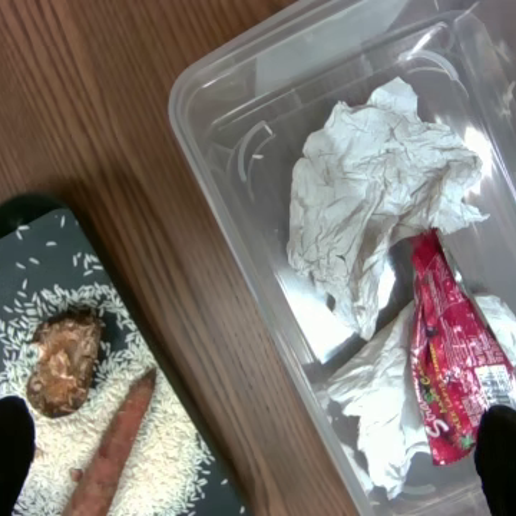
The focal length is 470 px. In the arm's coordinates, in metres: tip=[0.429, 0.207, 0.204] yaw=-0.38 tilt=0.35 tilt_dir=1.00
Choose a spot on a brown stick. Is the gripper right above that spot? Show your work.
Brown stick: at (98, 488)
Spot straight below the gripper: (233, 274)
Gap right in the image ~ -0.084 m
Gap up in the image ~ -0.130 m
Image right, in the arm's axes = (cos(yaw), sin(yaw)) = (cos(-0.38), sin(-0.38)) = (0.929, -0.371)
Image up, in the arm's axes = (-sin(yaw), cos(yaw)) = (0.371, 0.929)
Move = gap right * image right + gap up * image up = -0.084 * (0.929, -0.371) + (-0.130) * (0.371, 0.929) = (-0.126, -0.090) m
Target = tip + move = (0.429, 0.207) + (-0.126, -0.090) = (0.303, 0.117) m
Distance to move = sqrt((-0.126)**2 + (-0.090)**2) = 0.155 m
Lined up (within 0.02 m)? 0.155 >= 0.02, so no
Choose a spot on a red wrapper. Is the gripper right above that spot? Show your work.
Red wrapper: at (463, 374)
Spot straight below the gripper: (233, 274)
Gap right in the image ~ 0.134 m
Gap up in the image ~ -0.053 m
Image right, in the arm's axes = (cos(yaw), sin(yaw)) = (cos(-0.38), sin(-0.38)) = (0.929, -0.371)
Image up, in the arm's axes = (-sin(yaw), cos(yaw)) = (0.371, 0.929)
Move = gap right * image right + gap up * image up = 0.134 * (0.929, -0.371) + (-0.053) * (0.371, 0.929) = (0.105, -0.099) m
Target = tip + move = (0.429, 0.207) + (0.105, -0.099) = (0.534, 0.108) m
Distance to move = sqrt(0.105**2 + (-0.099)**2) = 0.144 m
Lined up (within 0.02 m)? 0.144 >= 0.02, so no
